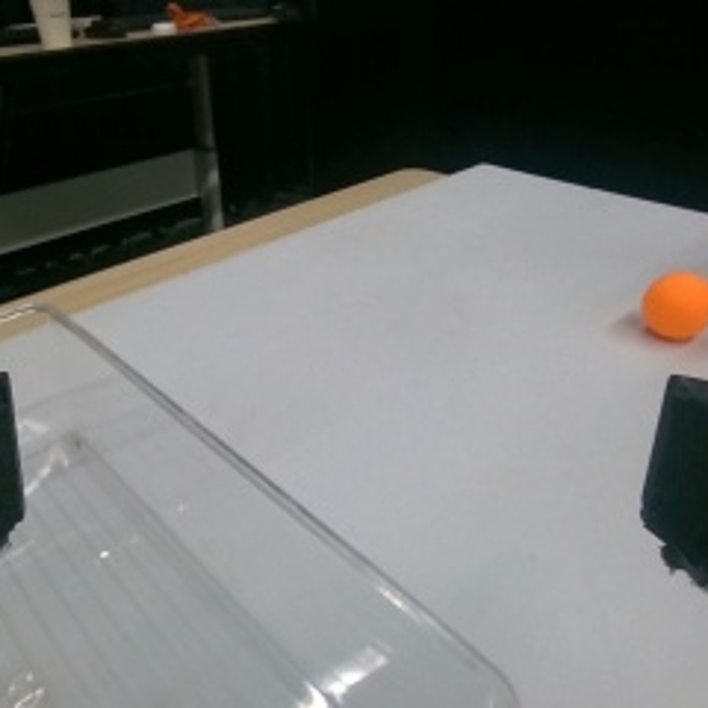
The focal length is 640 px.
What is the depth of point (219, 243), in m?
0.61
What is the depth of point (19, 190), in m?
1.74
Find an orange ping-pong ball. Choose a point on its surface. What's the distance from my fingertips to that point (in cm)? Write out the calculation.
Where the fingertips would meet: at (329, 396), depth ≈ 11.4 cm
Orange ping-pong ball: at (679, 299), depth ≈ 37.6 cm
Forward = object depth - fingertip depth = 37.6 - 11.4 = 26.2 cm
Right of the fingertips ≈ 23.0 cm
Down from the fingertips ≈ -4.0 cm
Straight-line distance = √(forward² + right² + down²) = √(26.2² + 23.0² + (-4.0)²) = 35.1 cm
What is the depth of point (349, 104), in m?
1.54
